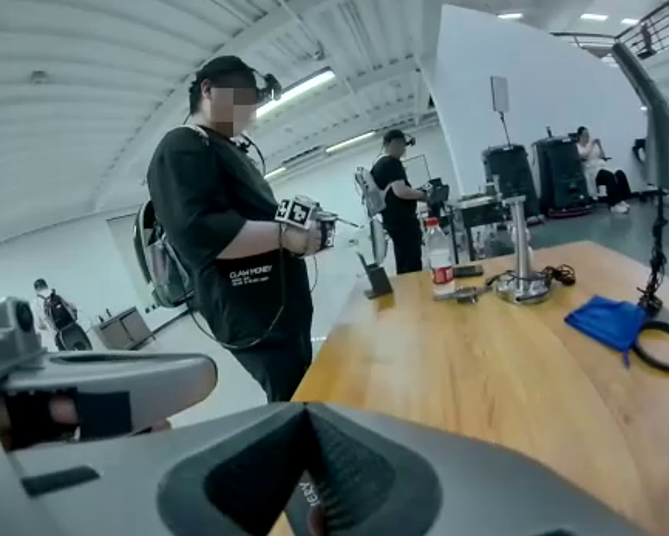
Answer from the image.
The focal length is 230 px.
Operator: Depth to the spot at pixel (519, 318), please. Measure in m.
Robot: 0.450
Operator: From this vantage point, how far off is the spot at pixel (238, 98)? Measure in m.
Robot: 0.576
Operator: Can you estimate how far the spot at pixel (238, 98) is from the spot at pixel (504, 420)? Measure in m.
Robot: 0.935
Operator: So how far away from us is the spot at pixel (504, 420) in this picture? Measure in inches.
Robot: 10.0
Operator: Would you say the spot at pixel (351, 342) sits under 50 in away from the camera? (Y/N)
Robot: Y
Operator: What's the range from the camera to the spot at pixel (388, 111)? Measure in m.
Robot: 4.305
